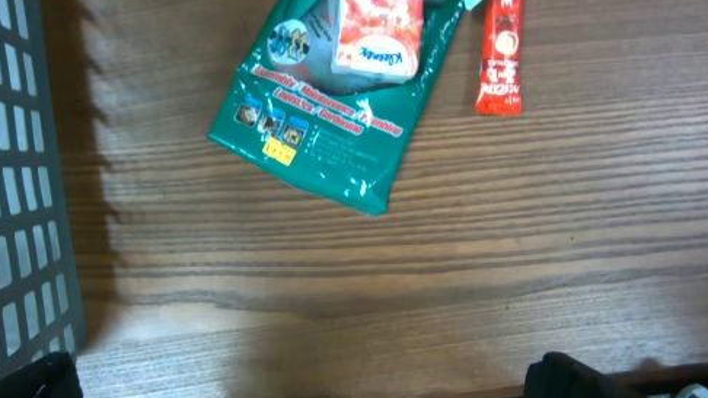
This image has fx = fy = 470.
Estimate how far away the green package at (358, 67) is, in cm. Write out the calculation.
Real size: about 12.7 cm
Endpoints: (261, 29), (429, 95)
Apparent size = sqrt((429 - 261)^2 + (95 - 29)^2) = 180 px
Distance = focal length * real size / apparent size = 470 * 12.7 / 180 = 33.2 cm
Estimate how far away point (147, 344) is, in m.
0.373
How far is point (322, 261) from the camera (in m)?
0.367
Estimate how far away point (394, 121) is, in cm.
33.8
